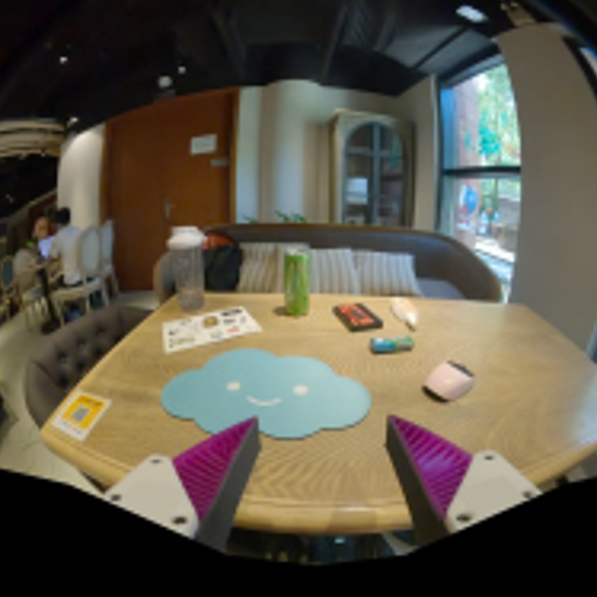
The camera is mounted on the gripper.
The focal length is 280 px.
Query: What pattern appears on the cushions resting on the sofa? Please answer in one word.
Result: Stripes
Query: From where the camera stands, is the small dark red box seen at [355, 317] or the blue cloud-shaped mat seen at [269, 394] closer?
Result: blue cloud-shaped mat
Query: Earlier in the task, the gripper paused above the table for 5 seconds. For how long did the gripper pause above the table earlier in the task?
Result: 5 seconds
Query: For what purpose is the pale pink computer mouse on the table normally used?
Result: Controlling a computer cursor
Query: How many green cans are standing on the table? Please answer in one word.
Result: One
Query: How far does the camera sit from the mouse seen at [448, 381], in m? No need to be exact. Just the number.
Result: 0.37
